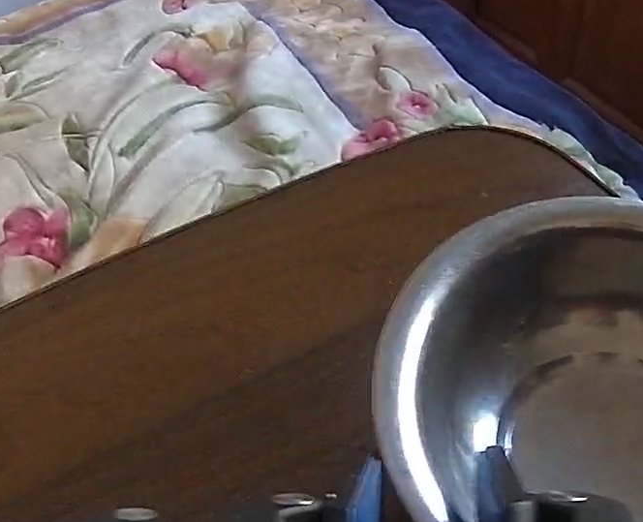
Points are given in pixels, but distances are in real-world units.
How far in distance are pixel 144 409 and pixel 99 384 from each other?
0.019 m

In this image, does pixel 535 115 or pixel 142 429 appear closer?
pixel 142 429

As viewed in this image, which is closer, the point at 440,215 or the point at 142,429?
the point at 142,429

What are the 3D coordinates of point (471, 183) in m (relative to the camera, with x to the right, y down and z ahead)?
(0.057, -0.030, 0.274)

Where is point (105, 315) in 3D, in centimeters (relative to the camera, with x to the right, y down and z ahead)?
(-7.3, 1.7, 23.7)

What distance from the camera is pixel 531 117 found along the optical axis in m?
0.776

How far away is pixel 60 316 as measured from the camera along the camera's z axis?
0.779 ft

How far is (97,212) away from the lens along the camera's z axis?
0.703 m

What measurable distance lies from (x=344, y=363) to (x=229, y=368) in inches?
1.37

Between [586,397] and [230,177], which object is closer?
[586,397]

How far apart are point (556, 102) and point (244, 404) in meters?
0.711

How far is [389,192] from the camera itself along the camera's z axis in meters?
0.272

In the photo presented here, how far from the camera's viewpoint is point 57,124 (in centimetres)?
81.9

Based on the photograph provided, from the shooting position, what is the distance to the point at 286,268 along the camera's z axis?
0.808 ft

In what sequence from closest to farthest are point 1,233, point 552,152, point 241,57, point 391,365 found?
point 391,365 → point 552,152 → point 1,233 → point 241,57

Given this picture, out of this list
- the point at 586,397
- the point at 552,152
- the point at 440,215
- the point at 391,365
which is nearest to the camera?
the point at 391,365

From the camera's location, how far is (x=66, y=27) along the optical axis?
3.266 ft

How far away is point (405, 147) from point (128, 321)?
0.428 feet

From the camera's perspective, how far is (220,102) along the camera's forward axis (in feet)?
2.697

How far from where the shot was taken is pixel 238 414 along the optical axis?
0.675 feet

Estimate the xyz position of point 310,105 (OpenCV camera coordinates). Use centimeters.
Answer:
(-1.5, -17.4, 80.2)

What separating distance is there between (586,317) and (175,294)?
133 mm

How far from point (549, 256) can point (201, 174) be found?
22.41 inches
